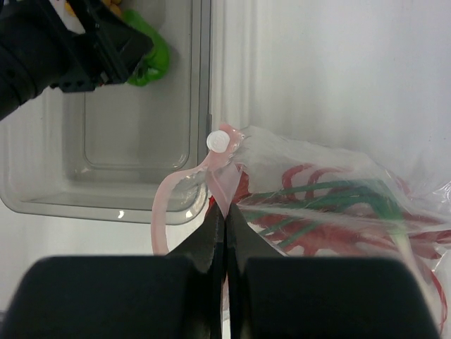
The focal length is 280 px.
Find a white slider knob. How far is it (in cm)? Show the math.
Position in the image: (217, 142)
Edges: (214, 151), (221, 129)
Size in the image = √((221 − 214)² + (151 − 129)²) = 23 px
True size ≈ 1.6 cm
Distance from the camera = focal length × true size / size in the image = 280 × 1.6 / 23 = 19.5 cm
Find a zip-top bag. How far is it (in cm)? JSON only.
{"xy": [338, 204], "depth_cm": 33.2}
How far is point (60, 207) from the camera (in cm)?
35.5
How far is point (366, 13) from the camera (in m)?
0.342
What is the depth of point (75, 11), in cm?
23.8
